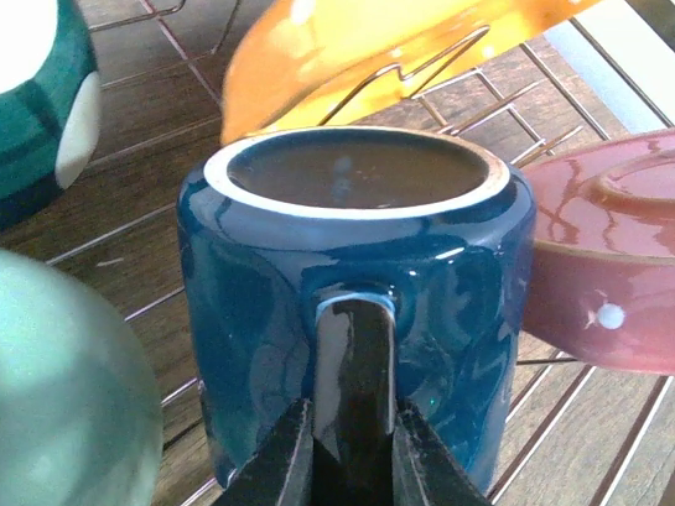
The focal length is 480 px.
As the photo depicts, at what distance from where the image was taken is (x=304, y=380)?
0.095 meters

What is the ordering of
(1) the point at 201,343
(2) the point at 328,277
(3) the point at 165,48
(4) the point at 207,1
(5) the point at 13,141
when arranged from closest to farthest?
(2) the point at 328,277 → (1) the point at 201,343 → (5) the point at 13,141 → (3) the point at 165,48 → (4) the point at 207,1

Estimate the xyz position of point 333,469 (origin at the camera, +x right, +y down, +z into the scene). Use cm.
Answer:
(0.0, 2.9, 6.5)

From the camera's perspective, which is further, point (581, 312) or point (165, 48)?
point (165, 48)

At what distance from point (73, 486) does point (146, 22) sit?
23.4 centimetres

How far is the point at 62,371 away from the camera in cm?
10.8

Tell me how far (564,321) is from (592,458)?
0.161 meters

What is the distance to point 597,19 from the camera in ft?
1.408

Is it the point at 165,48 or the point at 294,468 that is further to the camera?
the point at 165,48

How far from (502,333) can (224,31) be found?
0.242 m

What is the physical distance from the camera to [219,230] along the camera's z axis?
0.096 metres

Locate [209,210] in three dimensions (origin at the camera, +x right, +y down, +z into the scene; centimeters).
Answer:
(-2.7, -0.9, 10.2)

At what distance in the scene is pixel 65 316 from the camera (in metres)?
0.119

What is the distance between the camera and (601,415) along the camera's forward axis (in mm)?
253

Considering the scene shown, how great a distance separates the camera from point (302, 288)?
89 mm

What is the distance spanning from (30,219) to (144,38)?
4.62 inches

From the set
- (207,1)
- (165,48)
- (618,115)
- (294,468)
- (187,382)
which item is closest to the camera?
(294,468)

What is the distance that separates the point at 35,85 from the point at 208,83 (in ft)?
0.407

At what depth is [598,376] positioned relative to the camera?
26.5cm

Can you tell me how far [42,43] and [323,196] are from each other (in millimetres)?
94

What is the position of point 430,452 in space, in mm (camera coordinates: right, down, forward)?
(13, 28, 68)

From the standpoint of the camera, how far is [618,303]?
0.366ft

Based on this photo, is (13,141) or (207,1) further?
(207,1)
